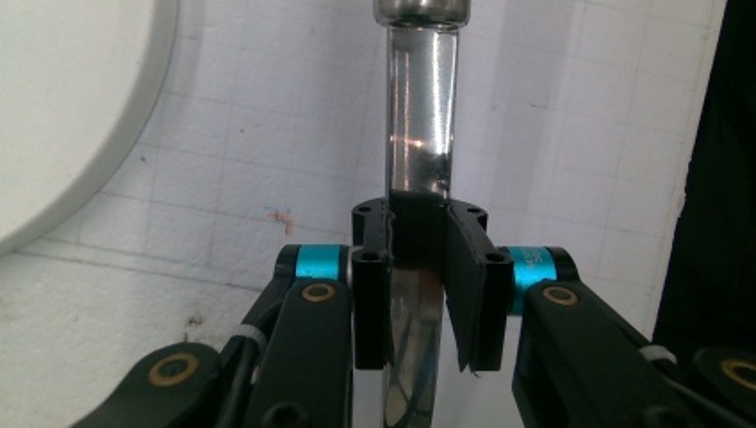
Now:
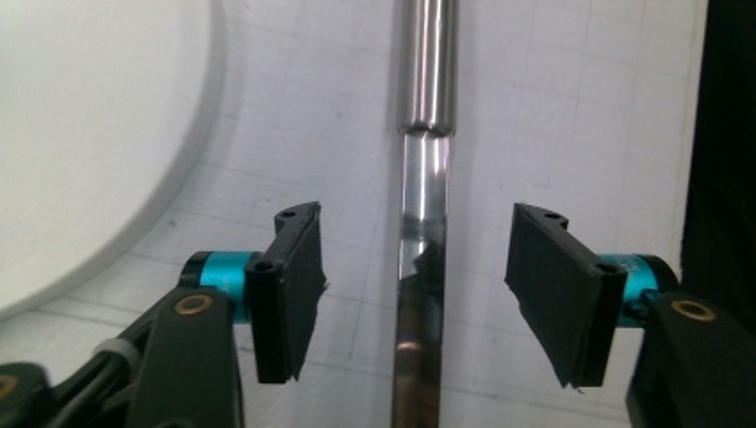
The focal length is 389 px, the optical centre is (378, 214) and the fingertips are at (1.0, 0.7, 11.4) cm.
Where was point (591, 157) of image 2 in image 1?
[596, 72]
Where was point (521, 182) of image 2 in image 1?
[517, 102]
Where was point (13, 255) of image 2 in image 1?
out of view
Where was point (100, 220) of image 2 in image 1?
[65, 159]
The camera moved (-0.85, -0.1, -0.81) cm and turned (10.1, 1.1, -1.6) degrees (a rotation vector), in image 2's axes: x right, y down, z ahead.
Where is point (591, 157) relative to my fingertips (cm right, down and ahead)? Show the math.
Same point in image 1: (596, 72)
Lens distortion: small
Without the rotation = (596, 72) rotated by (-10.1, -1.1, 1.6) degrees = (580, 152)
Disparity in x = 580 - 591 = -11 px
Pixels from centre = 580 - 378 = 202 px
Depth = (focal length * move right - pixels from centre * move ahead) / disparity = (389 * (-0.85) - 202 * (-0.81)) / (-11) = (-330.65 - (-163.62)) / (-11) = -167.03 / (-11) = 15.2 cm
Right of the camera = (x - centre x) * depth / focal length = (591 - 378) * 15.2 / 389 = 8.3 cm
Down from the camera = (y - centre y) * depth / focal length = (157 - 214) * 15.2 / 389 = -2.2 cm
From the fingertips = (right, down, depth) - fingertips = (8.3, -2.2, 15.2) - (1.0, 0.7, 11.4) = (7.3, -2.9, 3.8) cm
Would the fingertips close on that exact spot? no
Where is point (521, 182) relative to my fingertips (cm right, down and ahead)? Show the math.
Same point in image 1: (517, 102)
Lens distortion: small
Without the rotation = (517, 102) rotated by (-10.1, -1.1, 1.6) degrees = (506, 177)
Disparity in x = 506 - 521 = -15 px
Pixels from centre = 506 - 378 = 128 px
Depth = (focal length * move right - pixels from centre * move ahead) / disparity = (389 * (-0.85) - 128 * (-0.81)) / (-15) = (-330.65 - (-103.68)) / (-15) = -226.97 / (-15) = 15.1 cm
Right of the camera = (x - centre x) * depth / focal length = (521 - 378) * 15.1 / 389 = 5.6 cm
Down from the camera = (y - centre y) * depth / focal length = (182 - 214) * 15.1 / 389 = -1.2 cm
From the fingertips = (right, down, depth) - fingertips = (5.6, -1.2, 15.1) - (1.0, 0.7, 11.4) = (4.6, -1.9, 3.7) cm
Would the fingertips close on that exact spot? no
